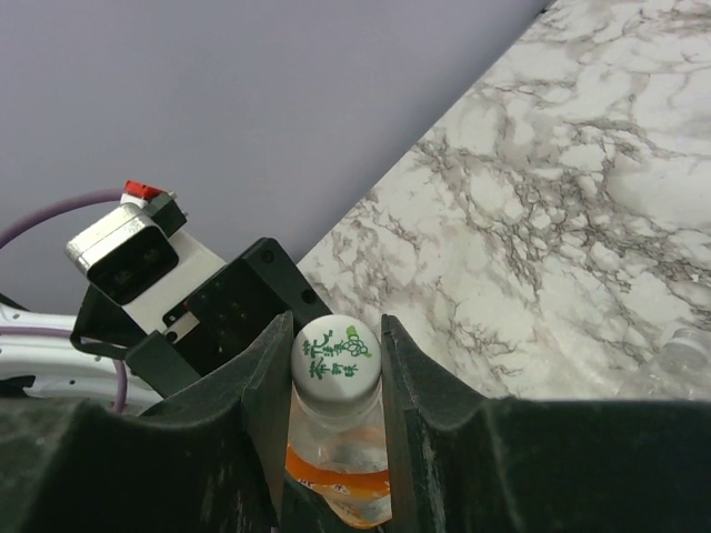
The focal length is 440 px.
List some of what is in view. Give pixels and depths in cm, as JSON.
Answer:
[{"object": "whitish cap", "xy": [336, 358], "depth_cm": 12.9}]

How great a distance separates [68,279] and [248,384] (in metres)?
0.720

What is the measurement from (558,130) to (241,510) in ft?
2.081

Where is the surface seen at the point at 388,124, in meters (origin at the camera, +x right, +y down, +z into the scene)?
(0.051, -0.252, 0.756)

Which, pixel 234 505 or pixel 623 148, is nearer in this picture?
pixel 234 505

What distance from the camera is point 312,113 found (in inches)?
27.14

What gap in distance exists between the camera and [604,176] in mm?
516

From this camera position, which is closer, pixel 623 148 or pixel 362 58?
pixel 623 148

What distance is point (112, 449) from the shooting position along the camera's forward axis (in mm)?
41

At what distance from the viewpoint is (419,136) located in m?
0.793

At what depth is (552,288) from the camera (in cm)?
49.3

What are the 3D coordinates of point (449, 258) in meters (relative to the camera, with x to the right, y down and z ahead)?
(0.124, -0.016, 0.599)

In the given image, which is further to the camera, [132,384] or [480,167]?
[480,167]

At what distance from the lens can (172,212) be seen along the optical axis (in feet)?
0.770

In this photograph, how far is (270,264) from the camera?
243mm

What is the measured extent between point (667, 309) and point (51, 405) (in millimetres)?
500

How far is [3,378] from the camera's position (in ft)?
1.409

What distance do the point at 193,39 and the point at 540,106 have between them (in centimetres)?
48.8
